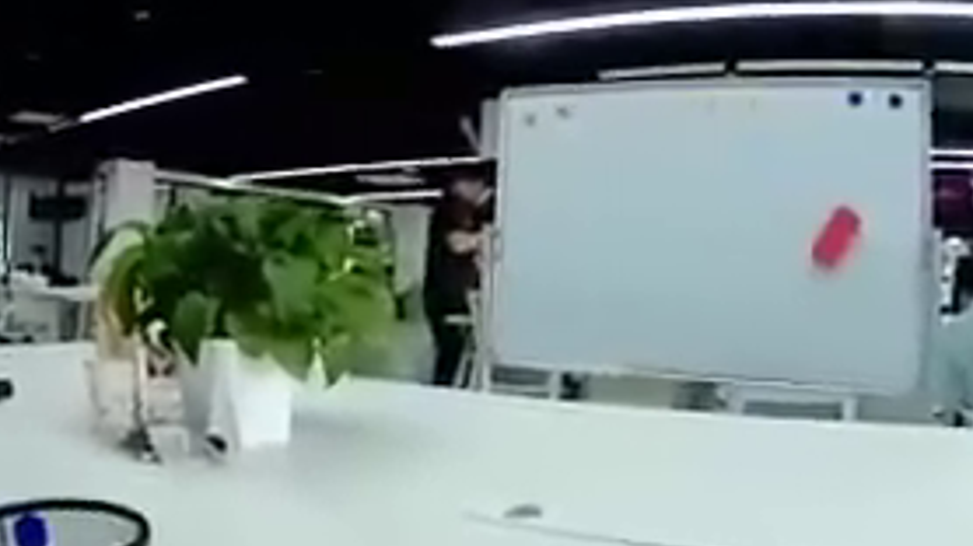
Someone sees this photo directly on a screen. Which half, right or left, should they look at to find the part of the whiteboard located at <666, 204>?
Right.
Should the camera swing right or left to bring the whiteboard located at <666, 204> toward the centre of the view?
Right.
